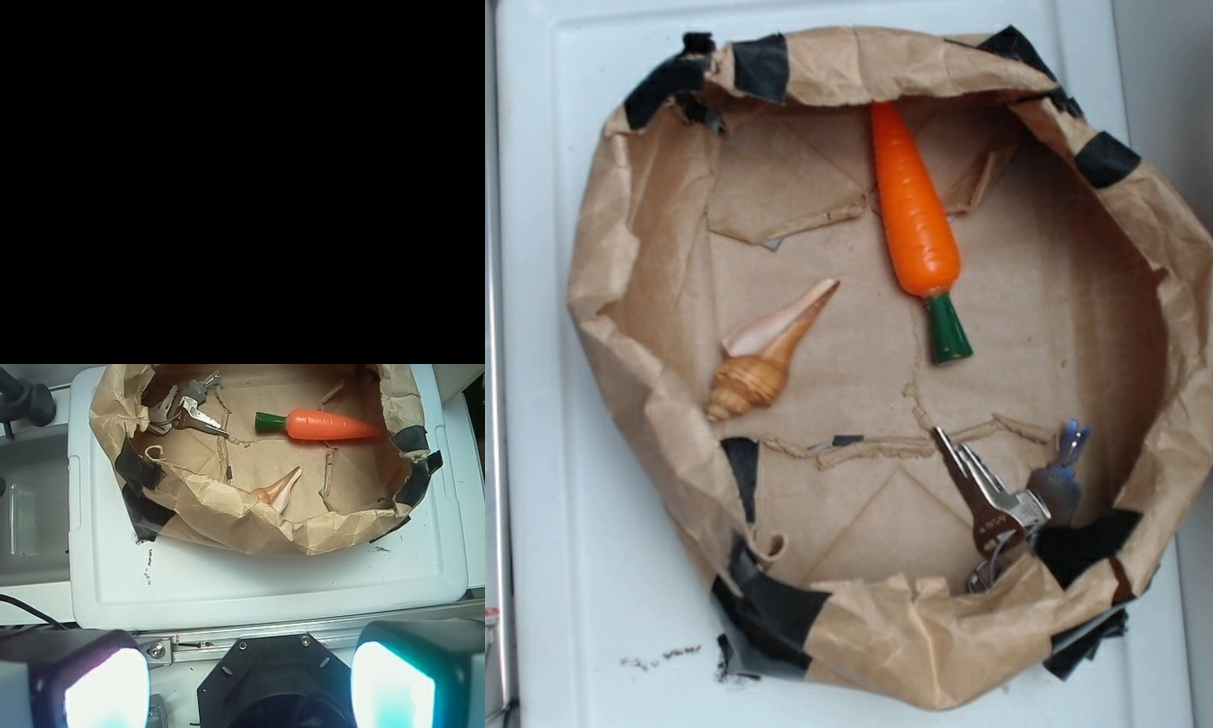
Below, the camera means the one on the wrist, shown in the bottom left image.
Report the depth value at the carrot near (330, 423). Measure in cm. That's 27.8 cm.
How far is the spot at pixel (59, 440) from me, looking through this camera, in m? Around 0.309 m.
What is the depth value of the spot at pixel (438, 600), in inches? Depth: 11.2 in.
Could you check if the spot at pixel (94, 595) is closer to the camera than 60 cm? Yep.
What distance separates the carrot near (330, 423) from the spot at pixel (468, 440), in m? I get 0.169 m.
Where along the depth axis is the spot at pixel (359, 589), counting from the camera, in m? Its depth is about 0.284 m.
